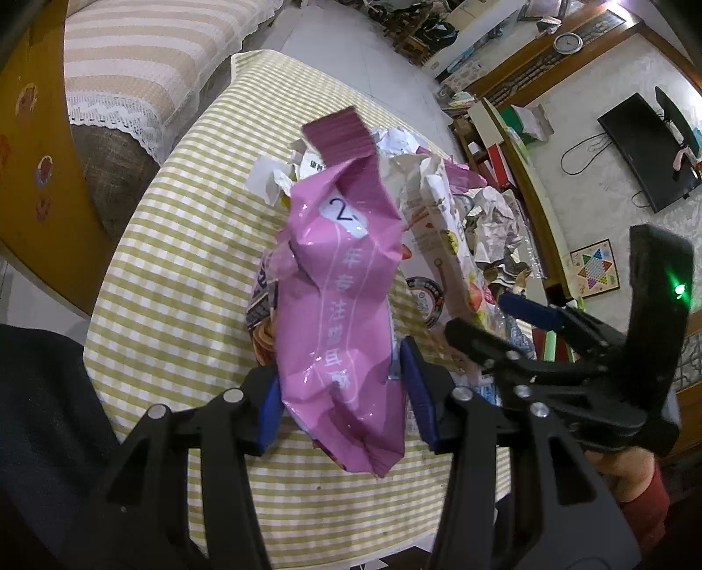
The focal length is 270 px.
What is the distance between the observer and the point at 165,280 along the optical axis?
130 mm

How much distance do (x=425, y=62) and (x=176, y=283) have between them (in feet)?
10.524

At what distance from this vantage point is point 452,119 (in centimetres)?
192.2

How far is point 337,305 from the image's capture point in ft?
0.297

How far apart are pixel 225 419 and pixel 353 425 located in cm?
5.3

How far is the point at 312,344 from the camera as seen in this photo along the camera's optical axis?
0.089 metres

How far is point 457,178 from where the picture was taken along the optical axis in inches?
8.91

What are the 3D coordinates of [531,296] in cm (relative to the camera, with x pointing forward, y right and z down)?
(111.2, 88.8, 9.9)

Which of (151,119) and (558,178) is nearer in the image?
(151,119)

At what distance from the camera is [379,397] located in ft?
0.325

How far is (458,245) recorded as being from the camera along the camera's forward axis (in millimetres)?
138

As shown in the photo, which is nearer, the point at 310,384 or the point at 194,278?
the point at 310,384

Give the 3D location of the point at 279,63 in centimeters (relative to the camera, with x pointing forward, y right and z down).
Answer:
(25.7, -9.1, -27.0)

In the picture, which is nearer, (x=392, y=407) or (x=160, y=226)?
(x=392, y=407)

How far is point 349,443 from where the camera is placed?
97 mm

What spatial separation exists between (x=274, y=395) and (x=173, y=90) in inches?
15.82

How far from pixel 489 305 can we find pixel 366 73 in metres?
1.797

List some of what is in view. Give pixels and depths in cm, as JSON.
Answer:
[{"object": "Pocky bag", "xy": [444, 246], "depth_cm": 13.9}, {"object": "checked table", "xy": [175, 246], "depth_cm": 13.9}, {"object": "pink snack bag", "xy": [342, 307], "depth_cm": 9.2}]
